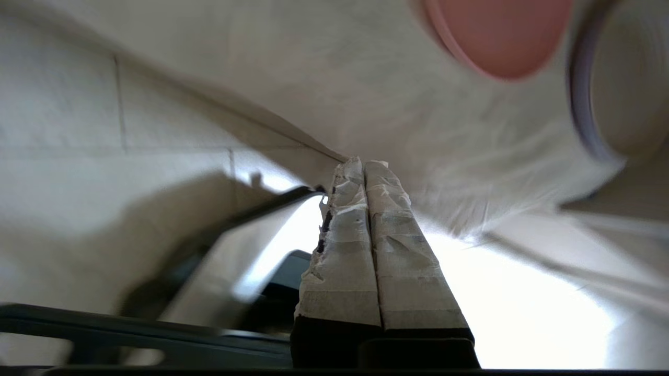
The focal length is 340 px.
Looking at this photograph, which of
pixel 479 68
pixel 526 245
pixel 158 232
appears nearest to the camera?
pixel 479 68

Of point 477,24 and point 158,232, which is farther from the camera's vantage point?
point 158,232

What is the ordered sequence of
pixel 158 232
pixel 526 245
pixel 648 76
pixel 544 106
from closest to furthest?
pixel 544 106
pixel 648 76
pixel 158 232
pixel 526 245

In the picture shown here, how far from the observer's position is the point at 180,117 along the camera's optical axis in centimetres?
62.7

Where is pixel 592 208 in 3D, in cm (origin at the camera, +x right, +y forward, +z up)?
(38.8, 50.6, -2.3)

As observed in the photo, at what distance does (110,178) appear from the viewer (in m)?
0.579

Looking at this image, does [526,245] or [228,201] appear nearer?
[228,201]

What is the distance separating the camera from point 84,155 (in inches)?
21.95

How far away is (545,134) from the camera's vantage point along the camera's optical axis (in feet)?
1.288

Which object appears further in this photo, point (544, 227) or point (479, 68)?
point (544, 227)

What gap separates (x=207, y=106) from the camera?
25.63 inches

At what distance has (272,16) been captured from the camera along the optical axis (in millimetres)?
263

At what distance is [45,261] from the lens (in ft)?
1.781

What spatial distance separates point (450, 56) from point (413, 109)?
0.210 feet

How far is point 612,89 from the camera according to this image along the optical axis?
1.388 feet

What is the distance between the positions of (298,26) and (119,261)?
1.783ft

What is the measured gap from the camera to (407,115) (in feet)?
1.164

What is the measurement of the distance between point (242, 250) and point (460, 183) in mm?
323

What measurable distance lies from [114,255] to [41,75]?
307 mm

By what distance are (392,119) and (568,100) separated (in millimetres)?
204

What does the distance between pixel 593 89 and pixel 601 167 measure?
0.358 feet

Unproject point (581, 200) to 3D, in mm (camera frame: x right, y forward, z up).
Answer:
(381, 521, -11)

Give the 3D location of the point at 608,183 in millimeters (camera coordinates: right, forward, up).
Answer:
(407, 502, 15)
